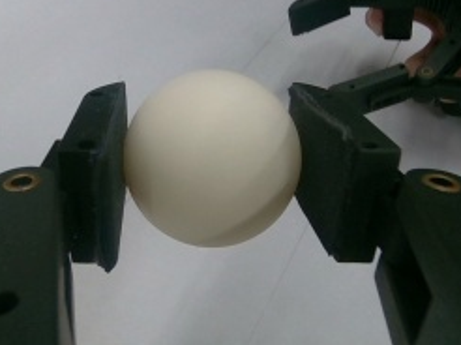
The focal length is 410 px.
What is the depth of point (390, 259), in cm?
7.9
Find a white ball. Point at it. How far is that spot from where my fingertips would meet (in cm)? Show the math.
Where the fingertips would meet: at (199, 134), depth ≈ 10.8 cm
White ball: at (212, 143), depth ≈ 9.2 cm
Ahead = object depth − fingertip depth = 9.2 − 10.8 = -1.6 cm
Right of the fingertips ≈ 0.2 cm
Down from the fingertips ≈ 0.3 cm
Total distance = √(ahead² + right² + down²) = √((-1.6)² + 0.2² + 0.3²) = 1.6 cm
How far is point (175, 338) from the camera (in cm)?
18.9
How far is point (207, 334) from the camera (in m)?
0.193
